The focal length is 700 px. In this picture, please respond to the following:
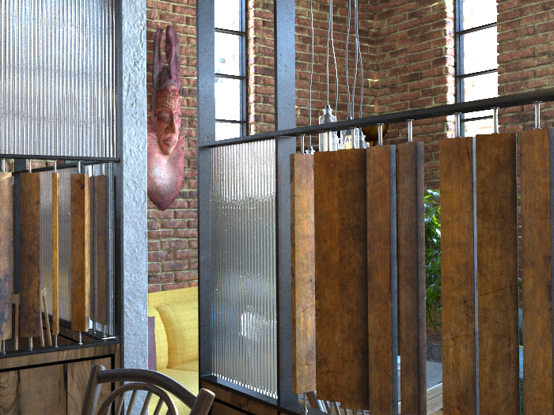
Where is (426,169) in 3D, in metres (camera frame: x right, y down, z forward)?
(1.07, -0.27, 5.06)

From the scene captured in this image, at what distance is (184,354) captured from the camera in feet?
12.9

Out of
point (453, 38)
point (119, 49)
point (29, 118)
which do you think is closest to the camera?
point (29, 118)

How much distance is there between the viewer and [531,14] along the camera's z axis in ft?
14.5

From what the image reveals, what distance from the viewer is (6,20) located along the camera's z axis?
2.04 meters

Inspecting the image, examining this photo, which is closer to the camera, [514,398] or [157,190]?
[514,398]

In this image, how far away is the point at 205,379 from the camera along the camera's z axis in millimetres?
1756

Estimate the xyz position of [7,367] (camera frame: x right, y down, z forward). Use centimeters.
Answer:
(-80, 48, 203)

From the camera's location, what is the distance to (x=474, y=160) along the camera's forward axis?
1.14 m

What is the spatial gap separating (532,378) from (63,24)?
5.65 ft

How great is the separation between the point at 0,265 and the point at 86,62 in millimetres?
696

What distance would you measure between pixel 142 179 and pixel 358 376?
4.80ft

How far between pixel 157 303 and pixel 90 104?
6.79 feet

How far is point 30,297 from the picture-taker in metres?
2.08

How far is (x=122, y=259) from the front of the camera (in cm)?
225

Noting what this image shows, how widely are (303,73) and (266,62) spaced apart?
334 millimetres

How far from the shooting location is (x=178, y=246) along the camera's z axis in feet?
14.4

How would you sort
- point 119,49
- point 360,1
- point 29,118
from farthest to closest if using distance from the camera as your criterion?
point 360,1, point 119,49, point 29,118

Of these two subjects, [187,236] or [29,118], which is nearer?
[29,118]

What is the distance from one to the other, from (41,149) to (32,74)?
23 centimetres

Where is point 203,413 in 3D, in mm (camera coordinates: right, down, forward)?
(-141, 398, 1345)

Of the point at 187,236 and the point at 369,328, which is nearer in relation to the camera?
the point at 369,328

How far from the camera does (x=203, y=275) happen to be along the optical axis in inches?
70.1
